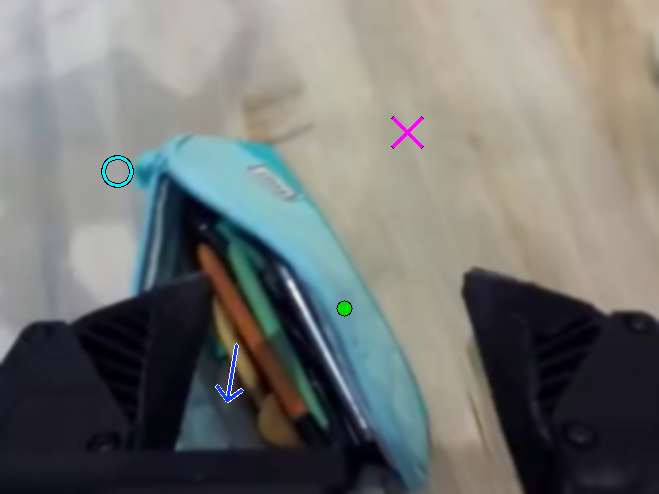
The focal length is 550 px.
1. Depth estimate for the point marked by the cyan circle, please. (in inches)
15.4
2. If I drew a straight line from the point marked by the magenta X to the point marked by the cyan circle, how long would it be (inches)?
8.1
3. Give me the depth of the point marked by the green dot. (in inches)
11.4
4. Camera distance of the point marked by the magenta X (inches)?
14.6
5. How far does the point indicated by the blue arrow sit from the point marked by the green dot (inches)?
4.0
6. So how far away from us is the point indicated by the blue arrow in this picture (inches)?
13.0
